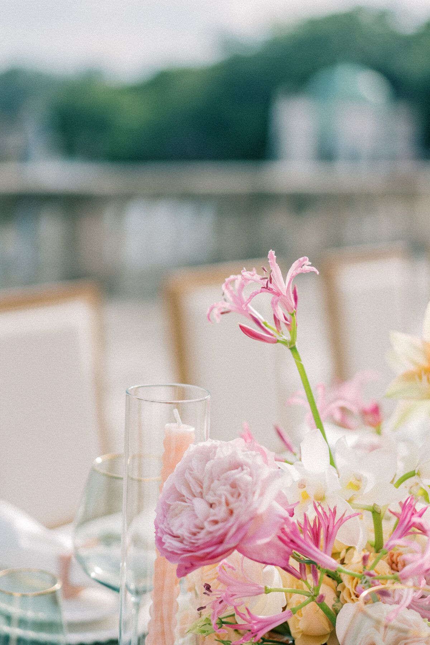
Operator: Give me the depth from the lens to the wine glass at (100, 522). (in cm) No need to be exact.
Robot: 86 centimeters.
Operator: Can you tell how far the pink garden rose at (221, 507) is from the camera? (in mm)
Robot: 645 millimeters.
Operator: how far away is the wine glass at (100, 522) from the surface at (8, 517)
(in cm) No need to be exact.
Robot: 9 centimeters.
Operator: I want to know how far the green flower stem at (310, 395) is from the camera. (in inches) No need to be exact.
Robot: 28 inches.
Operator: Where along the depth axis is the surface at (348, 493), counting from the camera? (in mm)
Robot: 695 millimeters.
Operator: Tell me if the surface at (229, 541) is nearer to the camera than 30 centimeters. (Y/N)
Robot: N.
